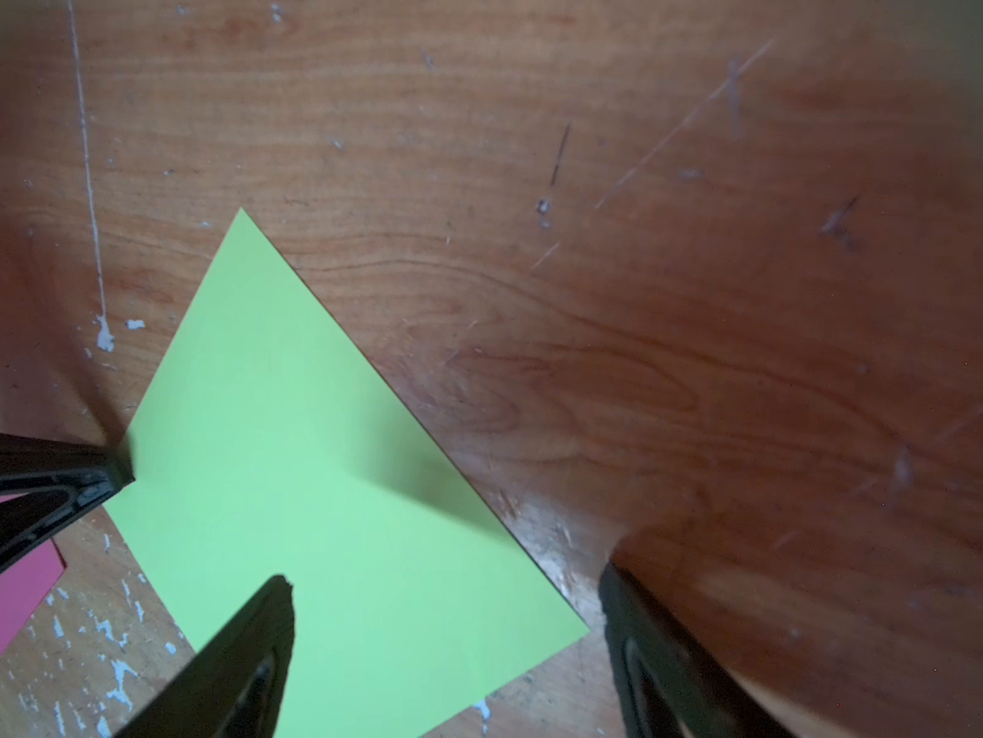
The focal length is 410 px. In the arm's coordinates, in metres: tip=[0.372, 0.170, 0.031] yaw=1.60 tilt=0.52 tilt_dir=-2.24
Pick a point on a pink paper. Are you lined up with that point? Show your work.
Pink paper: pixel (4, 603)
Where the gripper would land: (479, 555)
Error right in the picture: about -0.290 m
Error up in the picture: about -0.101 m
Picture right, in the arm's axes = (cos(yaw), sin(yaw)) = (cos(1.60), sin(1.60)) = (-0.029, 1.000)
Picture up, in the arm's axes = (-sin(yaw), cos(yaw)) = (-1.000, -0.029)
Move = error right * picture right + error up * picture up = -0.290 * (-0.029, 1.000) + (-0.101) * (-1.000, -0.029) = (0.109, -0.287) m
Goal = tip + move = (0.372, 0.170) + (0.109, -0.287) = (0.481, -0.117) m
Length of the move = sqrt(0.109^2 + (-0.287)^2) = 0.307 m
Lined up (within 0.02 m)? 0.307 >= 0.02, so no
